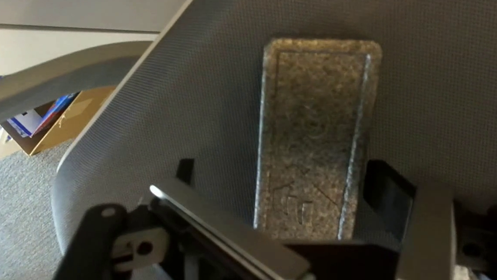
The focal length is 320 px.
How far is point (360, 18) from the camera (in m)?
0.155
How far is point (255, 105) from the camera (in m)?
0.177
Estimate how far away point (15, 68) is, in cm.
48.6
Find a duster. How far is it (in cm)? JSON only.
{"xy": [311, 132], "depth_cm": 15.6}
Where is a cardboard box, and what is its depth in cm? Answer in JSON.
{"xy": [67, 125], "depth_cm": 85.1}
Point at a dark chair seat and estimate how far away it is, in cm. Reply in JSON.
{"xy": [185, 110], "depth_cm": 18.7}
